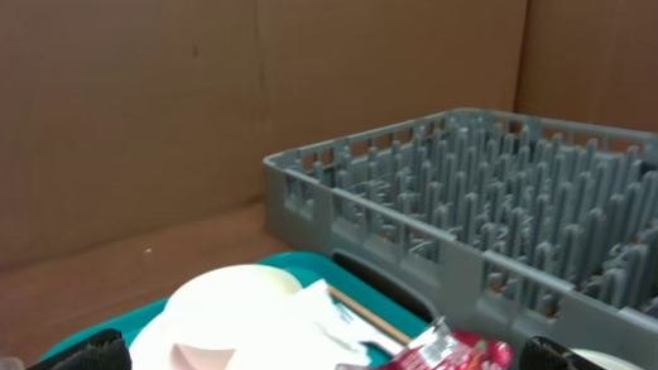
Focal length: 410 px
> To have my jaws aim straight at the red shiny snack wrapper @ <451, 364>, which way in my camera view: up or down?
down
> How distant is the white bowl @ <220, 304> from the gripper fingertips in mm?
282
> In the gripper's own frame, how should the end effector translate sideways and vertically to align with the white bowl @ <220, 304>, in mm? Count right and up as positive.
[-91, -162]
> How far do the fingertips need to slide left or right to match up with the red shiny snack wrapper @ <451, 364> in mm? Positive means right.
98
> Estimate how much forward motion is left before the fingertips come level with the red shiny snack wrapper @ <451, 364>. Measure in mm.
158
